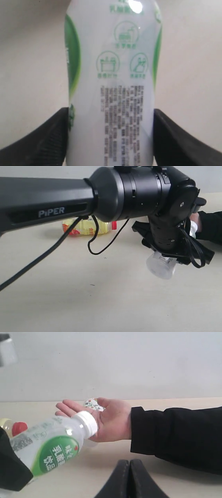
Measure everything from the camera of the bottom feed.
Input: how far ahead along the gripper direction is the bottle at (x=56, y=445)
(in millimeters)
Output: 95 millimeters
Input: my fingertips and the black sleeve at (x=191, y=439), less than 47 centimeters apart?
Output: Yes
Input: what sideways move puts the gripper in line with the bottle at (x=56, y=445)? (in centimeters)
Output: Left by 7.9 centimeters
